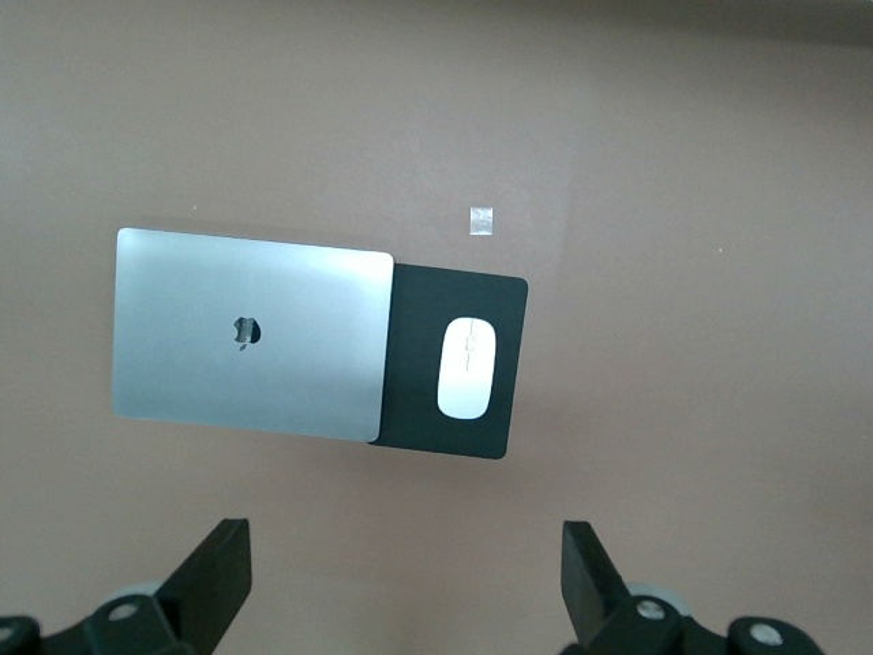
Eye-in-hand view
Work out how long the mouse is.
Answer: I'd put the mouse at 4.6 in.
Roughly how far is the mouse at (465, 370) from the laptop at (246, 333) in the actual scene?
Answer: Looks like 9.7 in.
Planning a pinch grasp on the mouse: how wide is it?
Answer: Roughly 2.4 in.
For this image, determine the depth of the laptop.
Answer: The camera is 22.9 in from the laptop.
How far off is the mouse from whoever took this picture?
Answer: The camera is 23.3 in from the mouse.
